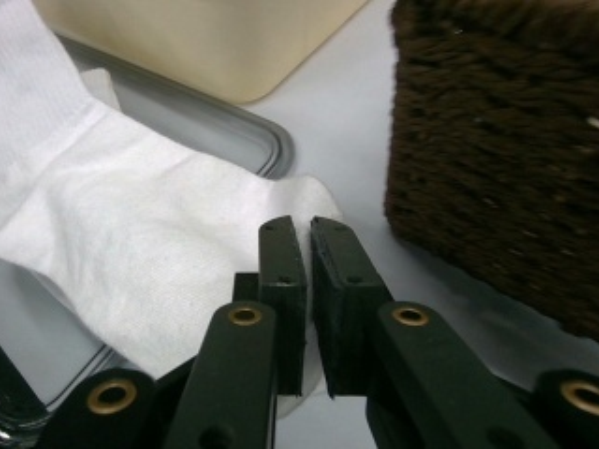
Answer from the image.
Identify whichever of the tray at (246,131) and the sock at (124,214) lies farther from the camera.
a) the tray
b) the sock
a
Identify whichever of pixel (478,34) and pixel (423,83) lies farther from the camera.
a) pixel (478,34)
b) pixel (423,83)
b
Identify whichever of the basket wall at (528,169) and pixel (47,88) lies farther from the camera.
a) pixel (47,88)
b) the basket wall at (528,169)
a
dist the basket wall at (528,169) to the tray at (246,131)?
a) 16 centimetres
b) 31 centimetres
a
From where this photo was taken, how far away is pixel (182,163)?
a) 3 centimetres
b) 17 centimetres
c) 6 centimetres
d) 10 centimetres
b
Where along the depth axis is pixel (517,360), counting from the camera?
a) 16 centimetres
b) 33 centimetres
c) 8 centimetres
a
